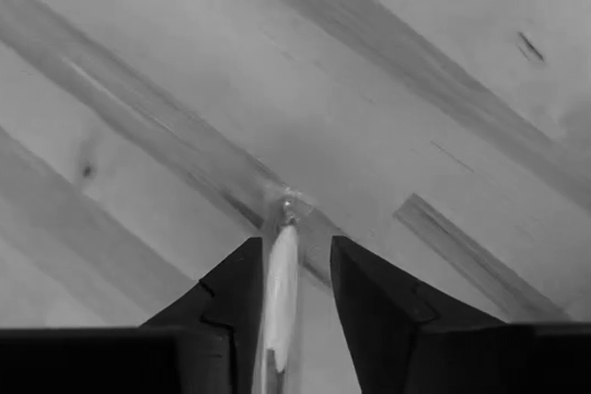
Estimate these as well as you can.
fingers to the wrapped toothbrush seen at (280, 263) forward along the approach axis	2.7 cm.
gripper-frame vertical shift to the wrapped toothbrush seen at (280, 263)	1.9 cm down.
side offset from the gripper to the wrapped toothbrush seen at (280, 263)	0.7 cm to the left.
